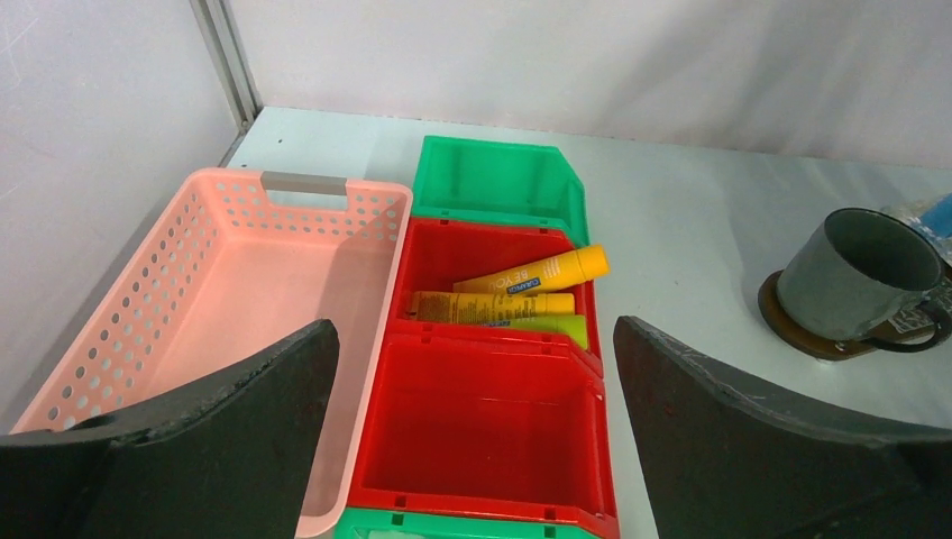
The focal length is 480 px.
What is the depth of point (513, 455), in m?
0.38
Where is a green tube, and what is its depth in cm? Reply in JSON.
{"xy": [566, 325], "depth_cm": 38.0}
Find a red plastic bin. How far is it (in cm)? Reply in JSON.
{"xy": [484, 446], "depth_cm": 38.0}
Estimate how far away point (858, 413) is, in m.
0.08
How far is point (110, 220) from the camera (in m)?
0.47
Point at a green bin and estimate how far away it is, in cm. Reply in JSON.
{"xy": [487, 182], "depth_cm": 54.6}
